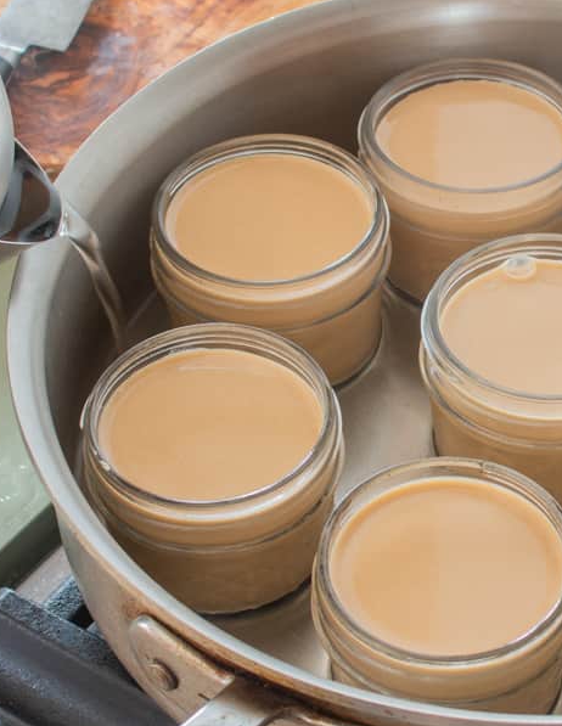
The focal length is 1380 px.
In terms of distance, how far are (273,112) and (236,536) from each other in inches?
9.7

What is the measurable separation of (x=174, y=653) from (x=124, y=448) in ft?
0.46

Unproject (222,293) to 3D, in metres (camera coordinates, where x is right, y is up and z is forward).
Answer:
(-0.02, 0.03, 0.58)

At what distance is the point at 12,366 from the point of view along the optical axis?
49cm

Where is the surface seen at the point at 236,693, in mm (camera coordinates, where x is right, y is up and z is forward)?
(-13, -97, 407)

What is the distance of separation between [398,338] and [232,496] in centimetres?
18

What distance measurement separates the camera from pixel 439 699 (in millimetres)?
457

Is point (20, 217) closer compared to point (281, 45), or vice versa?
point (20, 217)

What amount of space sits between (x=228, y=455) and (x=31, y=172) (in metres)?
0.13

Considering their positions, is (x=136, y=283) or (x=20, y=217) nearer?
(x=20, y=217)

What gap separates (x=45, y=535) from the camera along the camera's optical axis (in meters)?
0.63

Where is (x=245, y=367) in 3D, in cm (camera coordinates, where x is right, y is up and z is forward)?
(-1, 0, 57)

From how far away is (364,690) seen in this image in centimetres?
42

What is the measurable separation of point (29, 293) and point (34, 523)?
0.47 feet

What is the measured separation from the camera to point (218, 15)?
835 mm

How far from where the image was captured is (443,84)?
2.22 feet

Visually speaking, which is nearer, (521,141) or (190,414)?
(190,414)

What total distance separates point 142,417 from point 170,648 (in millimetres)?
152

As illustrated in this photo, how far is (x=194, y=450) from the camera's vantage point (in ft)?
1.78

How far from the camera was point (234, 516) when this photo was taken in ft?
1.63

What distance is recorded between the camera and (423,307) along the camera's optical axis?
606 mm
